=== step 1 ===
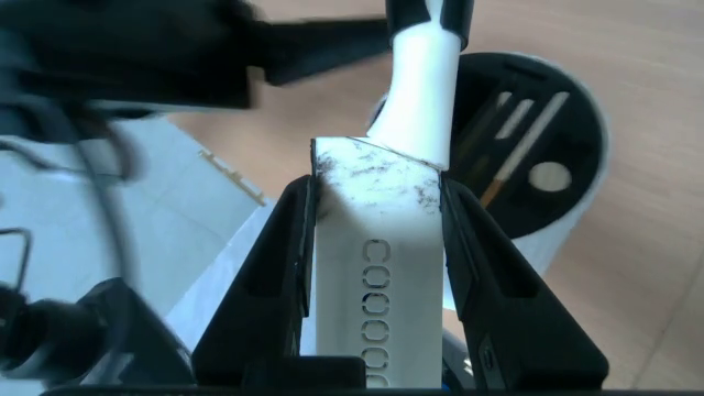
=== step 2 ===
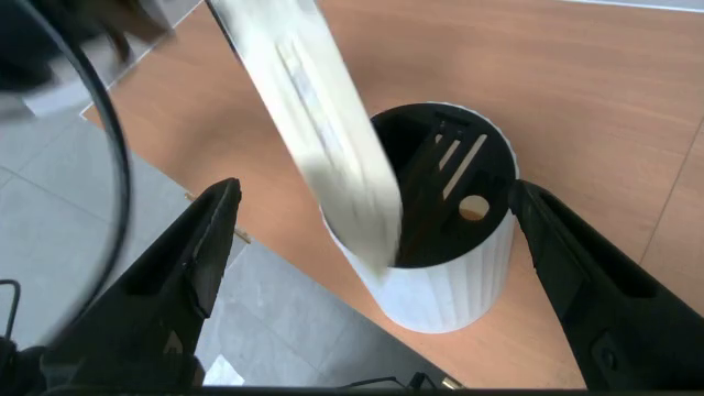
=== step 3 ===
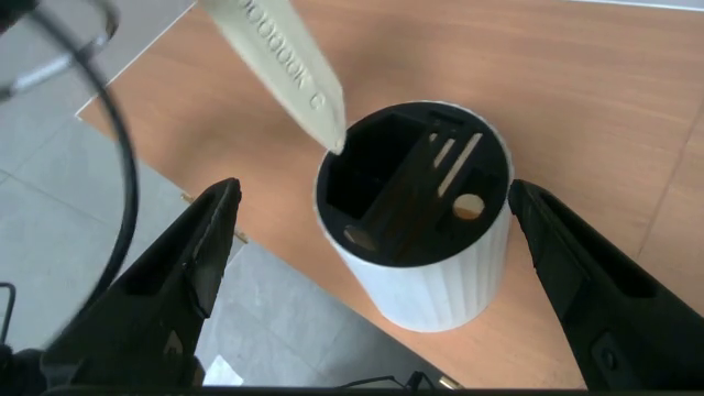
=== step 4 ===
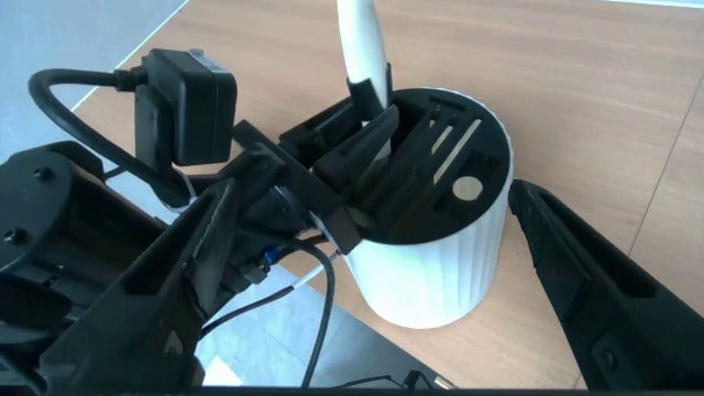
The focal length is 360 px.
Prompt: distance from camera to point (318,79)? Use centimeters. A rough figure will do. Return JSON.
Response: {"answer_cm": 69}

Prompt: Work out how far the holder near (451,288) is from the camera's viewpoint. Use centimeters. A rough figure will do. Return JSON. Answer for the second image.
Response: {"answer_cm": 29}

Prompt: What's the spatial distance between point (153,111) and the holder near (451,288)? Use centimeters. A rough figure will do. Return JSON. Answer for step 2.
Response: {"answer_cm": 83}

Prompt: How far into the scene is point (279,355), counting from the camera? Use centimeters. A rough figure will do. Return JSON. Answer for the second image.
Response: {"answer_cm": 133}

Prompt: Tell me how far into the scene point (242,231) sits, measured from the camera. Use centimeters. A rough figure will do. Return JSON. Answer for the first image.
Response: {"answer_cm": 180}

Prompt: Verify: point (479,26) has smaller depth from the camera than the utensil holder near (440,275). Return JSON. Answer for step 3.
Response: {"answer": false}

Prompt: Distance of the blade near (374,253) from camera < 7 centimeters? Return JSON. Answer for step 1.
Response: {"answer": false}

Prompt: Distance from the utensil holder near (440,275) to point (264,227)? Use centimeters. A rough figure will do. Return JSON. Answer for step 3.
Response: {"answer_cm": 36}

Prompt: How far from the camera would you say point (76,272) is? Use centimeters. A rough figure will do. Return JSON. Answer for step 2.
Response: {"answer_cm": 132}

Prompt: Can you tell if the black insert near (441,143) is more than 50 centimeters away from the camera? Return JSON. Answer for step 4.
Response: {"answer": false}

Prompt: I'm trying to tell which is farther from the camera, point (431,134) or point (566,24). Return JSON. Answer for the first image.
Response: {"answer": "point (566,24)"}

